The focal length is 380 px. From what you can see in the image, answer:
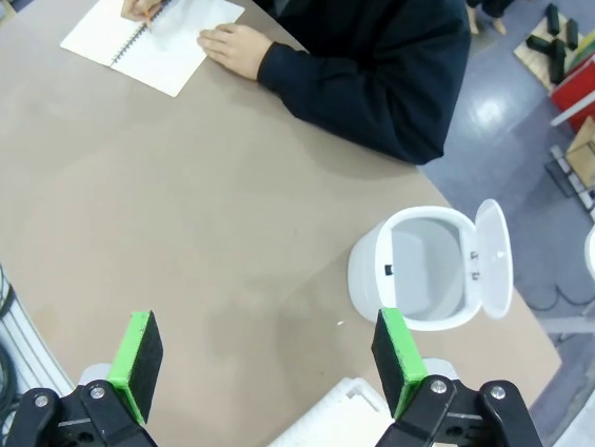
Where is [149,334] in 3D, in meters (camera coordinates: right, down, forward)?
(-0.051, 0.038, 0.122)

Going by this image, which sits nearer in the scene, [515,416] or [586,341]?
[515,416]

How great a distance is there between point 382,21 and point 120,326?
0.556 metres

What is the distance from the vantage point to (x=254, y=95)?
0.554m

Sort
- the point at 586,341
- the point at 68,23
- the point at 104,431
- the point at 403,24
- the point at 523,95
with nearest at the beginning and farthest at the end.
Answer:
the point at 104,431 < the point at 403,24 < the point at 68,23 < the point at 586,341 < the point at 523,95

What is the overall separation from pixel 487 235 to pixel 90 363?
52.2 cm

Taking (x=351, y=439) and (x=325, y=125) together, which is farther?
(x=325, y=125)

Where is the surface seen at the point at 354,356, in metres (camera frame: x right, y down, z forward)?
(0.076, 0.178, 0.489)

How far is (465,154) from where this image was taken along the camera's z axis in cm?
153.3

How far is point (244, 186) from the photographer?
524 mm

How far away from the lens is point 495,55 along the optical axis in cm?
169.0

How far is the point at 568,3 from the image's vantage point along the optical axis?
1950mm

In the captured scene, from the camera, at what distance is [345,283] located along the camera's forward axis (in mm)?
509

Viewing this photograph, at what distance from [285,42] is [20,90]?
480mm

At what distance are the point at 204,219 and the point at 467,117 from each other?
4.810 feet

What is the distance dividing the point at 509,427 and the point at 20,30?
0.886 metres

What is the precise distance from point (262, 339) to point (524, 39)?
2222 millimetres

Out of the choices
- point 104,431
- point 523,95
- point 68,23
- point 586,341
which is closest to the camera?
point 104,431

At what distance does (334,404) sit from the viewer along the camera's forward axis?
465 millimetres

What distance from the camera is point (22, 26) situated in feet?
1.810

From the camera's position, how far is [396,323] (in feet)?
0.403

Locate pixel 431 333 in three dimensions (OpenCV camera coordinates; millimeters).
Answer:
(189, 155, 504)
